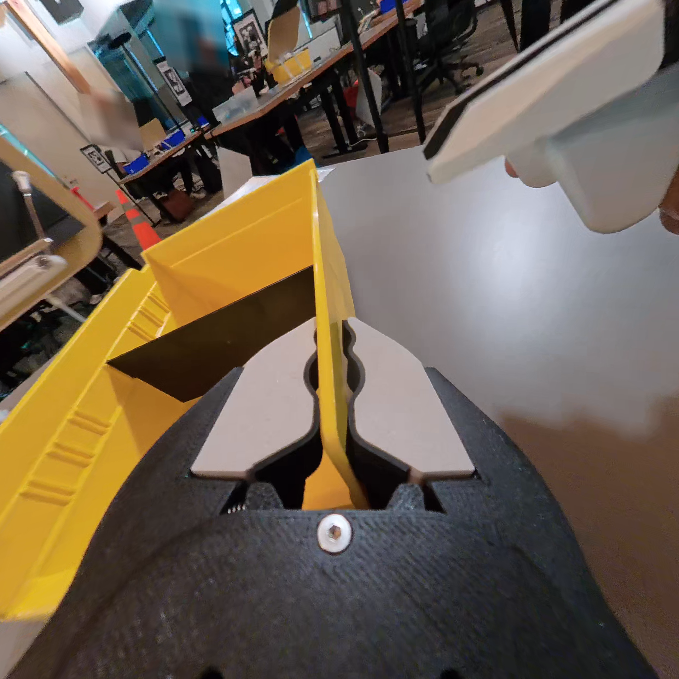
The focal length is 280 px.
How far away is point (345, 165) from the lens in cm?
54.1

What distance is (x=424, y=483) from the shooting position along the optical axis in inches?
2.46

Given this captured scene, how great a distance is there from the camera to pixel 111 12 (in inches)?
188.80

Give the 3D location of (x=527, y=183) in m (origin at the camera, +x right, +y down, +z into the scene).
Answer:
(0.100, -0.083, 0.152)

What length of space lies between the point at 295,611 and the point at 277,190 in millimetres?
308

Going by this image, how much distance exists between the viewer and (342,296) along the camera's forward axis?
0.185 m

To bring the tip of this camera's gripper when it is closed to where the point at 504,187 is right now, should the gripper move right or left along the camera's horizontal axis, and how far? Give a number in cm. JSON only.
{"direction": "right", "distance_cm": 17.6}

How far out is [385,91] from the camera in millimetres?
3454

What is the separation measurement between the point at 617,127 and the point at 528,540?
4.29 inches

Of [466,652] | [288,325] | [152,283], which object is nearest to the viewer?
[466,652]

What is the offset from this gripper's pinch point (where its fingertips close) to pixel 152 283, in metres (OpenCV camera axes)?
(-0.195, -0.049, 0.155)

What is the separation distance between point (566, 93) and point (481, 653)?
0.118 metres

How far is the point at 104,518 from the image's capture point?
2.19 inches

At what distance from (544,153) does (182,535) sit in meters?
0.134

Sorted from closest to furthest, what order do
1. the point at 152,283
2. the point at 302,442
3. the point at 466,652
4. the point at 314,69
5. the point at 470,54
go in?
1. the point at 466,652
2. the point at 302,442
3. the point at 152,283
4. the point at 314,69
5. the point at 470,54

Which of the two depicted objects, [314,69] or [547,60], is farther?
[314,69]

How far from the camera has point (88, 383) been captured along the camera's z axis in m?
0.212

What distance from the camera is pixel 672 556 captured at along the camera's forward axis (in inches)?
4.34

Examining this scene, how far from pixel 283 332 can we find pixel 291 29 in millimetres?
2810

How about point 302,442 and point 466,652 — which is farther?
point 302,442

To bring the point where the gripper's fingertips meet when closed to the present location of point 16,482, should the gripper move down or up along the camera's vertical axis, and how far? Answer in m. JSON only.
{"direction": "down", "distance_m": 0.091}

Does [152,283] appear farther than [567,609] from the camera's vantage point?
Yes

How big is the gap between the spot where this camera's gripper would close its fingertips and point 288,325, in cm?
8.6

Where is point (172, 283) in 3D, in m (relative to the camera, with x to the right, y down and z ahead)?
(-0.188, -0.063, 0.322)

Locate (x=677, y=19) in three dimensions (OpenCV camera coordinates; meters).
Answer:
(0.072, -0.069, 0.061)

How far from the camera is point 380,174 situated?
1.473 ft

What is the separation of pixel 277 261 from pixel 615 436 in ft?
1.012
